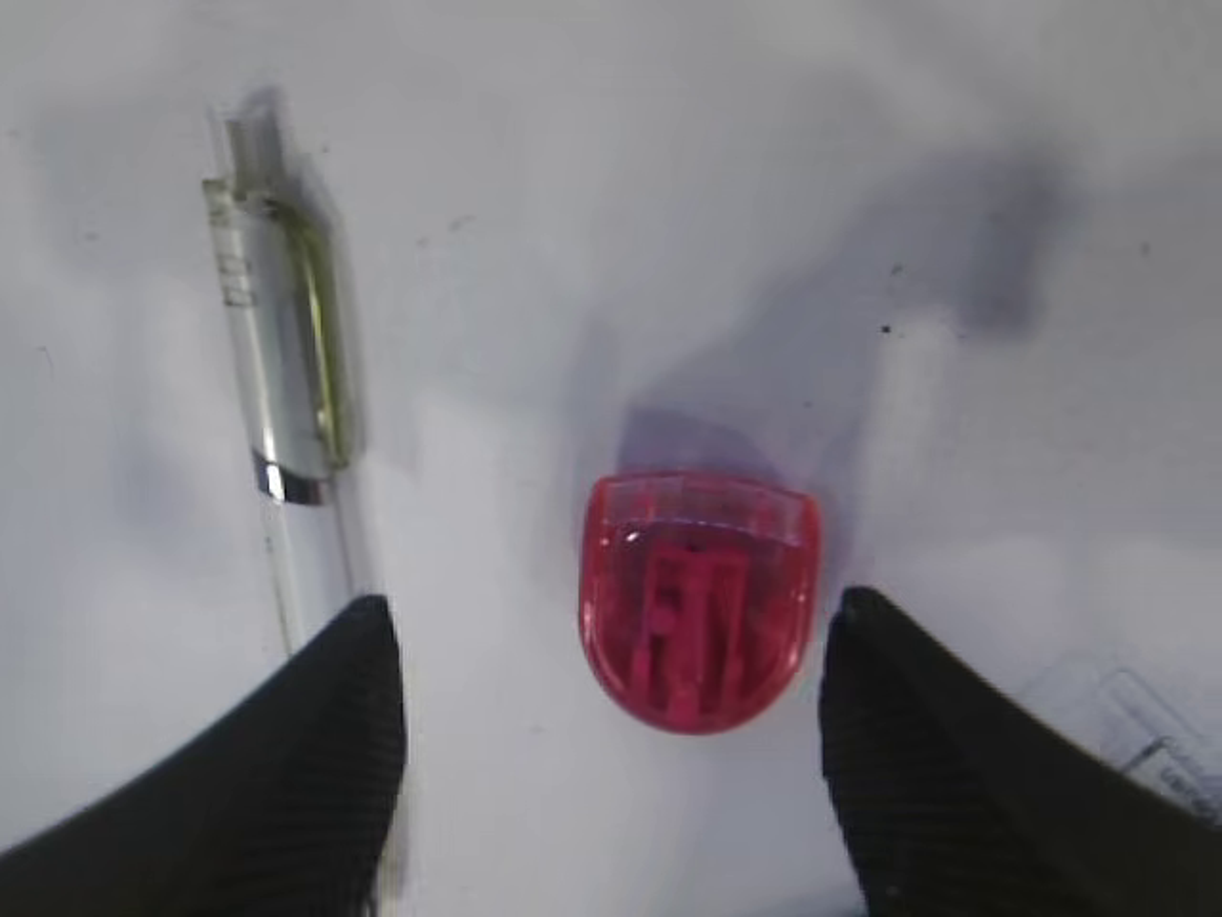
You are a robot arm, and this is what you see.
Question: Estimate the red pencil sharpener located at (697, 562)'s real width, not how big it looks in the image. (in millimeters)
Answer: Around 36 millimeters across.

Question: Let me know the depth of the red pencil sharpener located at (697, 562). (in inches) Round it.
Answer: Somewhere near 6 inches.

